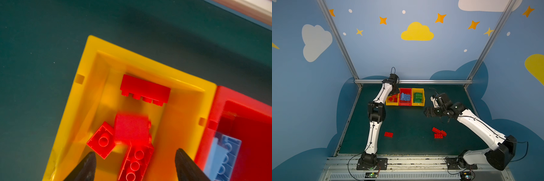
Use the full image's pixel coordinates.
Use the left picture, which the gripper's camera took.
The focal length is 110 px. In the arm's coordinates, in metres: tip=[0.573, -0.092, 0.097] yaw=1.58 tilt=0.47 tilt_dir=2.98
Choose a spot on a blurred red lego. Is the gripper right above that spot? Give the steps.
Blurred red lego: pixel (131, 129)
Going straight down, the gripper lands at: (130, 135)
Offset right in the picture ≈ 0.001 m
Offset up in the picture ≈ 0.005 m
Picture right, in the arm's axes = (cos(yaw), sin(yaw)) = (cos(1.58), sin(1.58)) = (-0.009, 1.000)
Picture up, in the arm's axes = (-sin(yaw), cos(yaw)) = (-1.000, -0.009)
Move = offset right × picture right + offset up × picture up = 0.001 × (-0.009, 1.000) + 0.005 × (-1.000, -0.009) = (-0.005, 0.001) m
New position = tip + move = (0.573, -0.092) + (-0.005, 0.001) = (0.568, -0.091) m
Distance to move = √((-0.005)² + 0.001²) = 0.005 m
Lined up (within 0.02 m)? 0.005 < 0.02, so yes
